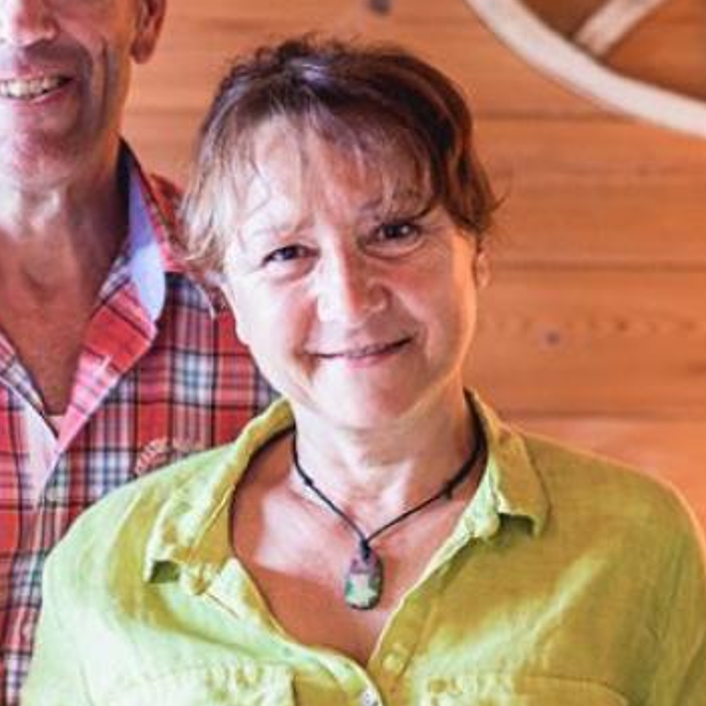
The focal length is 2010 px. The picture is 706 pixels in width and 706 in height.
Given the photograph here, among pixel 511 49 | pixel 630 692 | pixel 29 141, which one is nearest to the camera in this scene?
pixel 630 692

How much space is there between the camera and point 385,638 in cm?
125

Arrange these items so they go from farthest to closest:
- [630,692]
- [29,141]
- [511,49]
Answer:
[511,49]
[29,141]
[630,692]

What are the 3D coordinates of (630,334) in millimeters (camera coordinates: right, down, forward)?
(305, -20, 2199)

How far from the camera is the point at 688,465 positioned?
2208mm

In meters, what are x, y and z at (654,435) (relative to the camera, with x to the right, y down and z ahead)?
(0.33, 0.09, 2.20)

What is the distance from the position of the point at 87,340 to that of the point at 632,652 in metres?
0.53

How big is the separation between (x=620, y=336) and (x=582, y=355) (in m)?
0.05

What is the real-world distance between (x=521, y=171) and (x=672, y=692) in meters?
1.00

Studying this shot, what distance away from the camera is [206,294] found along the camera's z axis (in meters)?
1.61

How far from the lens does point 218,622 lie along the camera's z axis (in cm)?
128

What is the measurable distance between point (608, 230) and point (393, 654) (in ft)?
3.41

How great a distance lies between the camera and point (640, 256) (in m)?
2.20

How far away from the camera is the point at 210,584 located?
1.28 meters

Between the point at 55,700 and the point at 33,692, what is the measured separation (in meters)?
0.03

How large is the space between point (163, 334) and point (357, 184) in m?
0.40

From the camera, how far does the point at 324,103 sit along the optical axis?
4.11 feet

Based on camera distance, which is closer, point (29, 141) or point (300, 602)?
point (300, 602)

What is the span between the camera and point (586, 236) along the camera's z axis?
2197mm

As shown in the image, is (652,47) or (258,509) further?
(652,47)

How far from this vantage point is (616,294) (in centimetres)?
220

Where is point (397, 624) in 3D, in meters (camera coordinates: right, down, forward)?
(0.03, 0.17, 1.25)

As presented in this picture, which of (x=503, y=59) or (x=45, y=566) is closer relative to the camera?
(x=45, y=566)
